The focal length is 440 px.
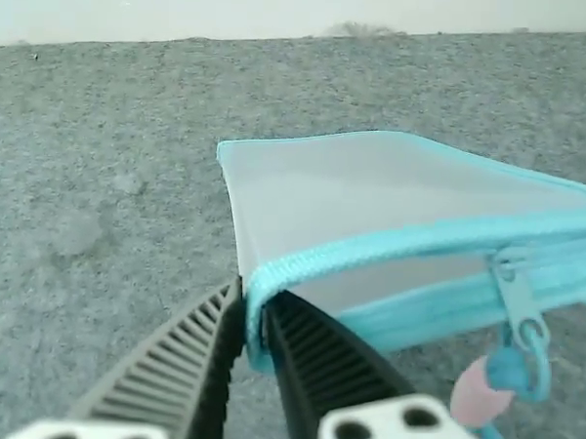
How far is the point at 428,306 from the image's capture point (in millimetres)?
140

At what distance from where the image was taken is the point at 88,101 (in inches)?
12.52

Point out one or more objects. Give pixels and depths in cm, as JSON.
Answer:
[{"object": "zip slider", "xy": [516, 295], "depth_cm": 13.9}]

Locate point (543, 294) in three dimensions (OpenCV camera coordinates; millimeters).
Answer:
(79, 24, 140)

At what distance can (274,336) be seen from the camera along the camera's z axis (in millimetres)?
110

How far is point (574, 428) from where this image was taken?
186 mm

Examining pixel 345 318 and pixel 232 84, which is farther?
pixel 232 84

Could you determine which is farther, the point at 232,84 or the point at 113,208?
the point at 232,84

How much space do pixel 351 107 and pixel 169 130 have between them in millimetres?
126

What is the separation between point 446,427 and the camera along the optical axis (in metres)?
0.073

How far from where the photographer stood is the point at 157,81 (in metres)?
0.329

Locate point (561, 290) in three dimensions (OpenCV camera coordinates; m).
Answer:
(0.085, 0.022, 0.141)

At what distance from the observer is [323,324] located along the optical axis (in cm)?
10.9

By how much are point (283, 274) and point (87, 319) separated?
0.488 feet

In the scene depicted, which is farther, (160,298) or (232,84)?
(232,84)

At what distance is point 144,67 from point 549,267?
309 millimetres

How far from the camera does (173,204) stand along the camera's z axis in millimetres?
262

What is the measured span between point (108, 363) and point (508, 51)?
0.341m
